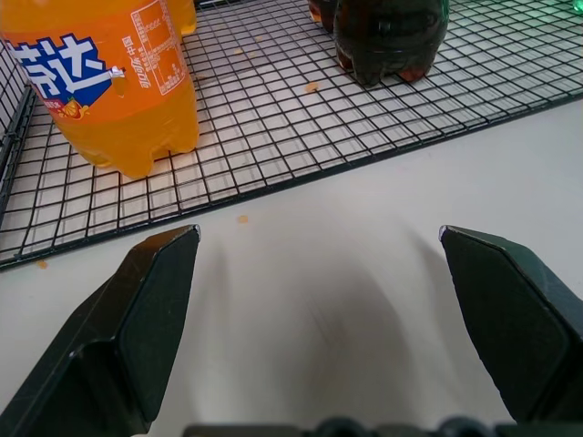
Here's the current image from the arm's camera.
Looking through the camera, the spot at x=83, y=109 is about 14.6 centimeters away.
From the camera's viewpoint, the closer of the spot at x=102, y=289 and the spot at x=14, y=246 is the spot at x=102, y=289.
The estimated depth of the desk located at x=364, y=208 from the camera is 15.5 centimeters.
